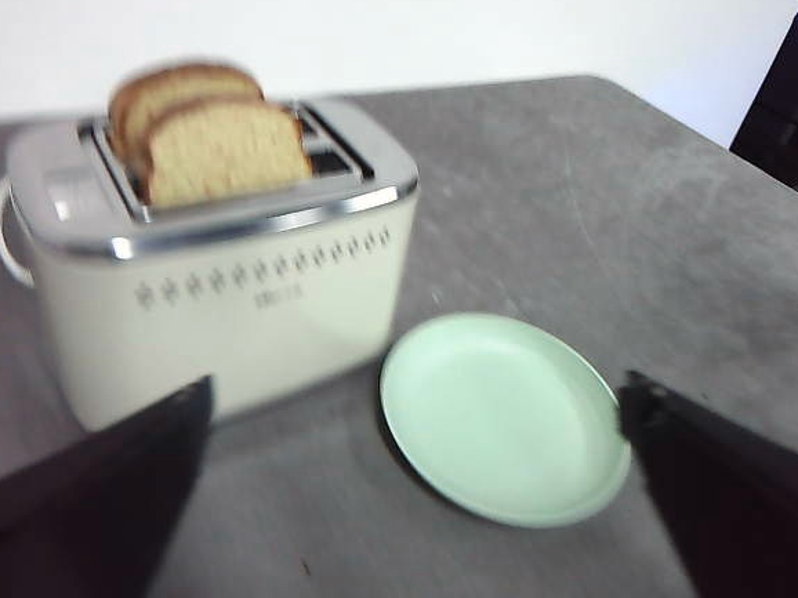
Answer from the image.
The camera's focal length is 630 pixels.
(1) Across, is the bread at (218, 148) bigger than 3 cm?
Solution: Yes
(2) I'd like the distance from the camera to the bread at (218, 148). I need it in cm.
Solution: Approx. 38.4 cm
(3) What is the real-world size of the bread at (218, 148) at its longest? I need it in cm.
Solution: Approx. 9.6 cm
